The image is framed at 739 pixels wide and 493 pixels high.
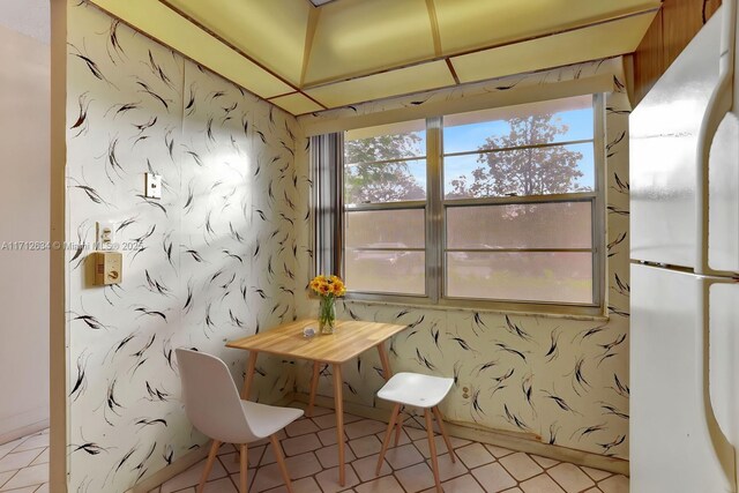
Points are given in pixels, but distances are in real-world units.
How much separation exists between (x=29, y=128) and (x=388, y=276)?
2.72 m

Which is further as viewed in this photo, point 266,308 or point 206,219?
point 266,308

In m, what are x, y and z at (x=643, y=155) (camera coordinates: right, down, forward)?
(0.90, -0.30, 1.11)

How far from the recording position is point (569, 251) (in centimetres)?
210

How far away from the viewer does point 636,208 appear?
1180 millimetres

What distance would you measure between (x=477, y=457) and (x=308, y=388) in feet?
4.52

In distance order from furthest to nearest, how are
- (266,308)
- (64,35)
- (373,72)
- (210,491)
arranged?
(266,308), (373,72), (210,491), (64,35)

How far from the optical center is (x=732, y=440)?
0.66m

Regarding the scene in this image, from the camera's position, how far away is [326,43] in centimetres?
204

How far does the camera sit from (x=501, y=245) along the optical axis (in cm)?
226

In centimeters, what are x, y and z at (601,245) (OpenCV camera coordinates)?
(138, -1, 201)

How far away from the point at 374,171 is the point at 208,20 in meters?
1.43

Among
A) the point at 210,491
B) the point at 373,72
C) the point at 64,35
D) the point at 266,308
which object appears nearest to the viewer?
the point at 64,35

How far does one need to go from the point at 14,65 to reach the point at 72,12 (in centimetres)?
136

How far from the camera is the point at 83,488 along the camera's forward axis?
1.52 metres

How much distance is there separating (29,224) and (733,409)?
3.53 meters

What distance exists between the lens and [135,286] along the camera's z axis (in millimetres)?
1729

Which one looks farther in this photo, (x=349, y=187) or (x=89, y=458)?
(x=349, y=187)

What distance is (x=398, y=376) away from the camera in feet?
6.88

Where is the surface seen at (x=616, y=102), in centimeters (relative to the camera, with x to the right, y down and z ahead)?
(141, -83, 194)

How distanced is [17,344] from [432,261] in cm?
286

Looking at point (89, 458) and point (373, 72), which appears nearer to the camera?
point (89, 458)

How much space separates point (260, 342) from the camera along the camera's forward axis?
2049 millimetres
